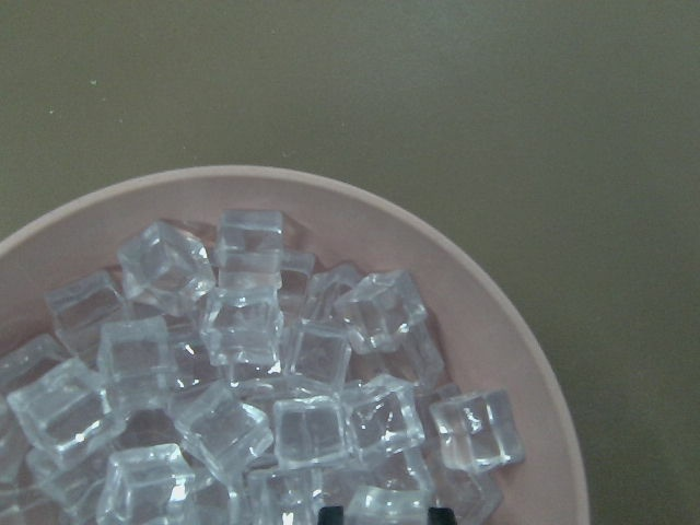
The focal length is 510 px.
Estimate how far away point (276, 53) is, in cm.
27.5
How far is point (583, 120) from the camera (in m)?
0.286
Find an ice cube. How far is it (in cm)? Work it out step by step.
Pixel: (67, 418)
Edge pixels: (44, 375), (91, 452)
Span in the image = √((91 − 44)² + (452 − 375)²) = 90 px
True span ≈ 2.9 cm
Depth = focal length × true span ÷ span in the image = 510 × 2.9 ÷ 90 = 16.4 cm
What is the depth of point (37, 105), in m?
0.255
